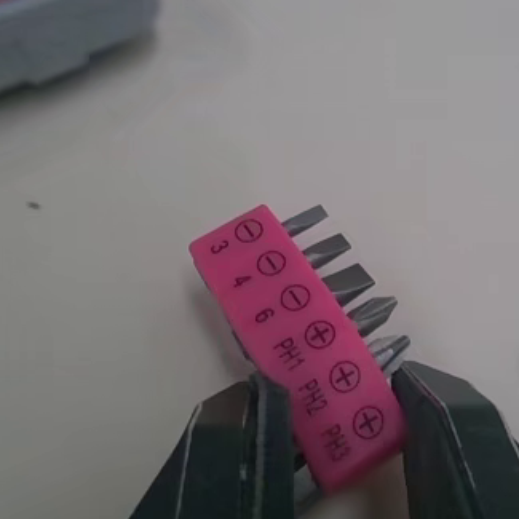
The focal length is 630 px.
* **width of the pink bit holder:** 1.6 cm.
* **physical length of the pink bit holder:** 4.6 cm.
